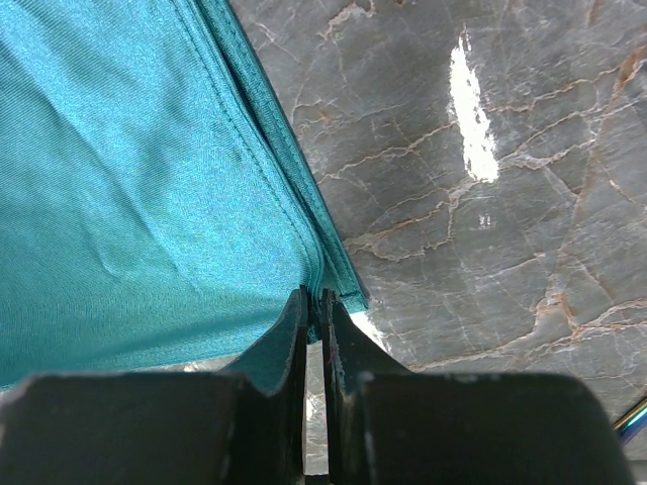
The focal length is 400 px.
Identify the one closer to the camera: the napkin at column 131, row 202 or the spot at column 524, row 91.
I'd say the spot at column 524, row 91.
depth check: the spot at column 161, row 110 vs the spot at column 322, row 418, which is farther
The spot at column 322, row 418 lies farther out.
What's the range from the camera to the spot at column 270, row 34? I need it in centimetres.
Around 11.3 centimetres.
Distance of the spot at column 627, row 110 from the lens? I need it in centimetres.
About 10.9 centimetres from the camera.
